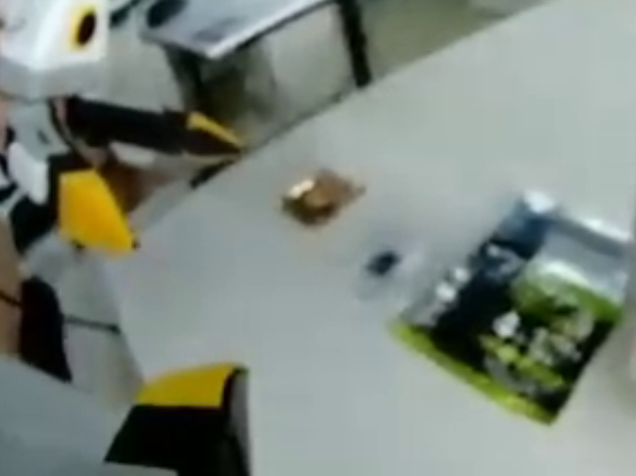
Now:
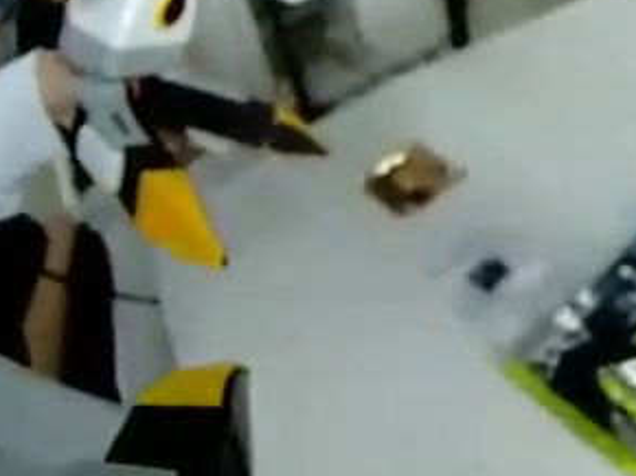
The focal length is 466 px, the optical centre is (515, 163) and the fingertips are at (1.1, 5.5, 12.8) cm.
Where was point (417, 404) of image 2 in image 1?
[330, 368]
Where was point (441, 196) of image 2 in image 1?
[345, 208]
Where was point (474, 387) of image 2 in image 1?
[374, 352]
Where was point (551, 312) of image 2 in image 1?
[432, 286]
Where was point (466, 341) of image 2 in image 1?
[366, 317]
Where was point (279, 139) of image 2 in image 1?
[195, 143]
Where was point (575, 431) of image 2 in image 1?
[455, 375]
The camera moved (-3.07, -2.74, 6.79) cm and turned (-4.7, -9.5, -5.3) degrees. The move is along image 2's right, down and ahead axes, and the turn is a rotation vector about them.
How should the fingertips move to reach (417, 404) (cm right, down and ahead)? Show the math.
Same point in image 1: (330, 368)
Lens distortion: noticeable, but triangulation still works here
Corrected for the turn = (330, 368) rotated by (4.7, 9.5, 5.3) degrees = (404, 302)
Shift in y = 302 - 404 = -102 px
Pixels from centre = 302 - 163 = 139 px
Depth = (focal length * move down - pixels from centre * move ahead) / shift = (466 * (-2.74) - 139 * 6.79) / (-102) = (-1276.84 - 943.81) / (-102) = -2220.65 / (-102) = 21.8 cm
Right of the camera ≈ -5.2 cm
Down from the camera ≈ 12.7 cm
From the fingertips = (right, down, depth) - fingertips = (-5.2, 12.7, 21.8) - (1.1, 5.5, 12.8) = (-6.3, 7.2, 9.0) cm
Between the fingers? no
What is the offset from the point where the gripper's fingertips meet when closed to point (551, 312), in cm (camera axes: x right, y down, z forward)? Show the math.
Same point in image 1: (432, 286)
Lens distortion: small
Corrected for the turn = (432, 286) rotated by (4.7, 9.5, 5.3) degrees = (502, 240)
Shift in y = 240 - 312 = -72 px
Pixels from centre = 240 - 163 = 77 px
Depth = (focal length * move down - pixels from centre * move ahead) / shift = (466 * (-2.74) - 77 * 6.79) / (-72) = (-1276.84 - 522.83) / (-72) = -1799.67 / (-72) = 25.0 cm
Right of the camera ≈ 2.0 cm
Down from the camera ≈ 8.3 cm
From the fingertips = (right, down, depth) - fingertips = (2.0, 8.3, 25.0) - (1.1, 5.5, 12.8) = (0.9, 2.8, 12.2) cm
Between the fingers? no
